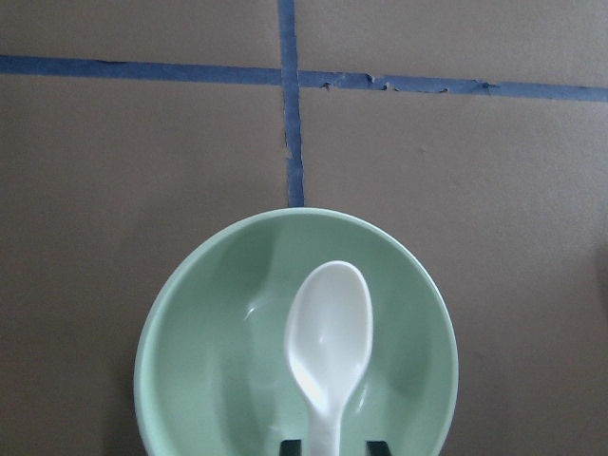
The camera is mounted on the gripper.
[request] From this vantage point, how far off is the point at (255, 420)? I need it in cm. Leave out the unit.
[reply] 21.7
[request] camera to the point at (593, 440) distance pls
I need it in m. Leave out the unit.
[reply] 0.269
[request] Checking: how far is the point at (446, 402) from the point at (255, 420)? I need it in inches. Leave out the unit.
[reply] 3.6
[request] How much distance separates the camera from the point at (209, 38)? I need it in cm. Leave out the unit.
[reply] 24.5
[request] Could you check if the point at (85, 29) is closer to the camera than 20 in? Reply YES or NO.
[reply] YES.
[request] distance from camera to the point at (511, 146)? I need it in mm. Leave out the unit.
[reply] 281
